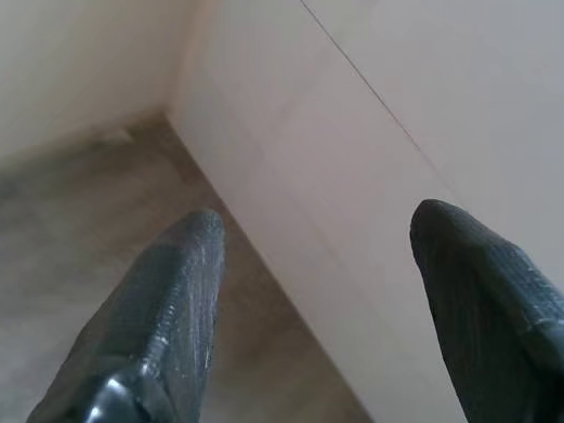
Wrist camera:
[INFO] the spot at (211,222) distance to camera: 9.2 centimeters
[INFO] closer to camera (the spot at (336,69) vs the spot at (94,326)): the spot at (94,326)
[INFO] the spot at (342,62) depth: 48.3 centimeters
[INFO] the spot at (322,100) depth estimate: 53.1 centimeters
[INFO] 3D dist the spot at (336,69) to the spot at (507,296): 46.6 centimeters
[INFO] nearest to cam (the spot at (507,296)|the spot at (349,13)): the spot at (507,296)
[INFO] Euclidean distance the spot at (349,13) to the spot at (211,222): 42.2 centimeters
